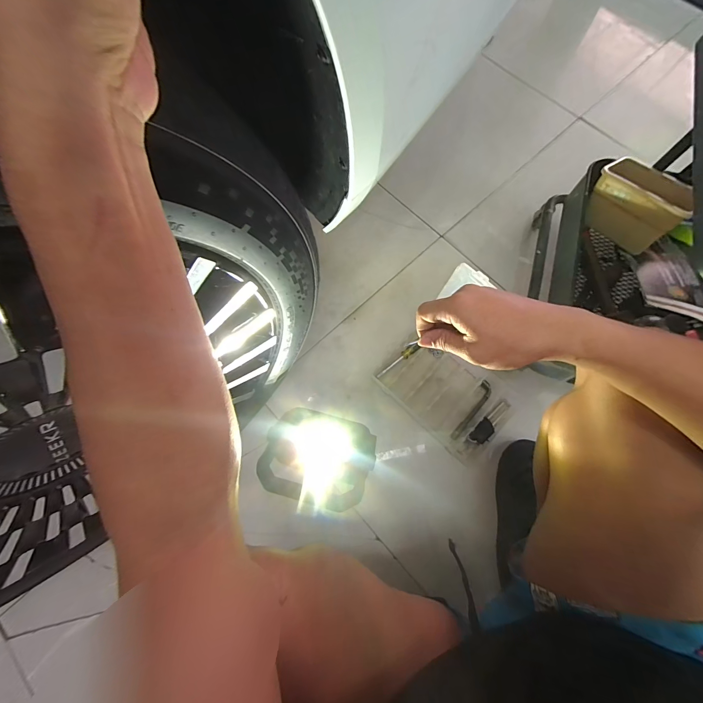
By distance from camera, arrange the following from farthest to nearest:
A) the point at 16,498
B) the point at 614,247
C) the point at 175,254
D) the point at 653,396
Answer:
the point at 614,247 → the point at 16,498 → the point at 653,396 → the point at 175,254

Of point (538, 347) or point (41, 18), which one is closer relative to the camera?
point (41, 18)

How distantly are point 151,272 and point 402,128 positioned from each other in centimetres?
89.5

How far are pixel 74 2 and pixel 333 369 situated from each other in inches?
26.81

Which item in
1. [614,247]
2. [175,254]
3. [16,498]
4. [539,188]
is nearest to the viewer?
[175,254]

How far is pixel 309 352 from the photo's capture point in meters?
0.749

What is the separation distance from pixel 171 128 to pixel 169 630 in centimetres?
28.4

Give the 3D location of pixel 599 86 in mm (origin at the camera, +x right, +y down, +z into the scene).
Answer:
(746, -799, 966)

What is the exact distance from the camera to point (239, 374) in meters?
0.465

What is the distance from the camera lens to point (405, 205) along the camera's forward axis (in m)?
0.856

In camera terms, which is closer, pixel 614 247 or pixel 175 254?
pixel 175 254

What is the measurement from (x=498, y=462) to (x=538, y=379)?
0.637ft

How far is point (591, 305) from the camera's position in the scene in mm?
627

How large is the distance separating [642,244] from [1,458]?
0.978 m

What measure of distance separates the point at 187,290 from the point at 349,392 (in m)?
0.566

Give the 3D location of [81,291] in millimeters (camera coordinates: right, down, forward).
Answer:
(-116, -26, 138)

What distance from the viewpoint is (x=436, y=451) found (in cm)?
66.4

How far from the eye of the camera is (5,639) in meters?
0.609

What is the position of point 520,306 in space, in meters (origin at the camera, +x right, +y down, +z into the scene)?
(0.150, -0.040, 0.285)

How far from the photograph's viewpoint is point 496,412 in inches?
27.22

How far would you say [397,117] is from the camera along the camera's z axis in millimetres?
816

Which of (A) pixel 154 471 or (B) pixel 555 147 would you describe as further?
(B) pixel 555 147

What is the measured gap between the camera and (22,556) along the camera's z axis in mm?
404
